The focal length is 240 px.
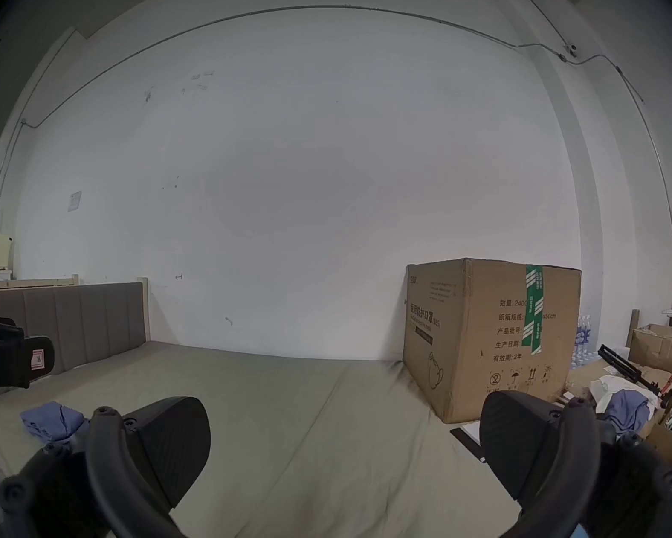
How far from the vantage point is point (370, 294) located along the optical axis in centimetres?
119.7

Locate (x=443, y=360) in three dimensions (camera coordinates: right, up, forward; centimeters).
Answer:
(33.7, -28.4, 67.5)

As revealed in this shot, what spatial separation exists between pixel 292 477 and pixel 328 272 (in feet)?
3.037

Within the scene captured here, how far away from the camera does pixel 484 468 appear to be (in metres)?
0.355

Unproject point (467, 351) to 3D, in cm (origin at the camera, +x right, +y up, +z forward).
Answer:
(36.7, -22.5, 58.3)

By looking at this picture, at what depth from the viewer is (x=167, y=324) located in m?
1.198

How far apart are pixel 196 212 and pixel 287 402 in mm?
1117

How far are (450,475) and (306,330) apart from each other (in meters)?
0.932

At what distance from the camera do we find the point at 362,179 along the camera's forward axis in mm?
1209

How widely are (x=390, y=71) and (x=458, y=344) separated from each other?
1622 mm

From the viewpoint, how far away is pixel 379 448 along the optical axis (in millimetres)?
486

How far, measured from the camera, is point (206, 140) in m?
1.232

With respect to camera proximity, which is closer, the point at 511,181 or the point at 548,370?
the point at 548,370

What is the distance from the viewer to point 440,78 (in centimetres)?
121.0

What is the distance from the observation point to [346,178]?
121.1cm

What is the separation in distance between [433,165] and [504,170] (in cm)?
50.4

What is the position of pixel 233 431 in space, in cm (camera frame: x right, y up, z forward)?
(-27.5, -42.5, 51.1)

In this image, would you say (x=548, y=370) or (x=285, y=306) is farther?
(x=285, y=306)

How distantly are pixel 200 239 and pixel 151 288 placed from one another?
1.524ft

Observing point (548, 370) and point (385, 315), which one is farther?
point (385, 315)

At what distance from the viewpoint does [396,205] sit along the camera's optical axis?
120.2 centimetres
